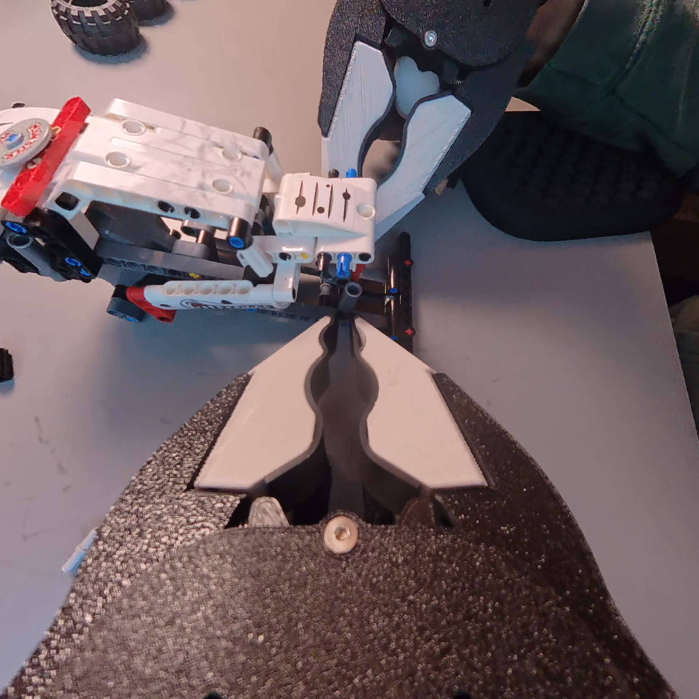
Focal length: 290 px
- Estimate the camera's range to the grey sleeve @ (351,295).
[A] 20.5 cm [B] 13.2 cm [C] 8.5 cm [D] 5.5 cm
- B
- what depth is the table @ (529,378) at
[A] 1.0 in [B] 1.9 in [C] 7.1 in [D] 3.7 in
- C
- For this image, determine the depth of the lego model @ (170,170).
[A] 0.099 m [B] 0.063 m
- A
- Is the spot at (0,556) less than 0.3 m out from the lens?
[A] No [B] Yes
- B
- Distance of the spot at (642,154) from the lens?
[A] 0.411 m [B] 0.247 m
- B
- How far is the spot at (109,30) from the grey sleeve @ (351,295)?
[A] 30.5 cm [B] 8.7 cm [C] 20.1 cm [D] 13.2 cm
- A
